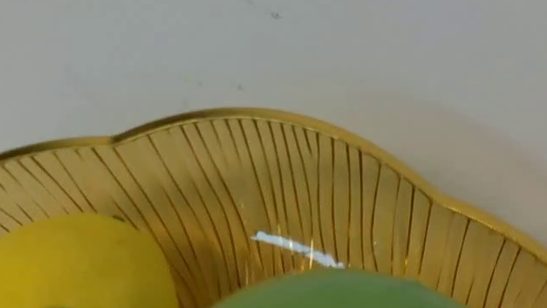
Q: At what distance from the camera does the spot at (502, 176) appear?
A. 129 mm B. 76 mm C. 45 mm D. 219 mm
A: D
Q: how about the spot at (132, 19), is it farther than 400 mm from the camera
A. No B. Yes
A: A
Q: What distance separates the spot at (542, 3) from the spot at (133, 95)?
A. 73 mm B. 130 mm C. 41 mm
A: B
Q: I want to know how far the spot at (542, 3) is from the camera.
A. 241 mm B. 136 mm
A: A
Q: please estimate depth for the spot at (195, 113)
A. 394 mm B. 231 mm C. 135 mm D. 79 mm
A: B
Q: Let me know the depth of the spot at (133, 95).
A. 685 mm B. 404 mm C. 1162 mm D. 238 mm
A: D
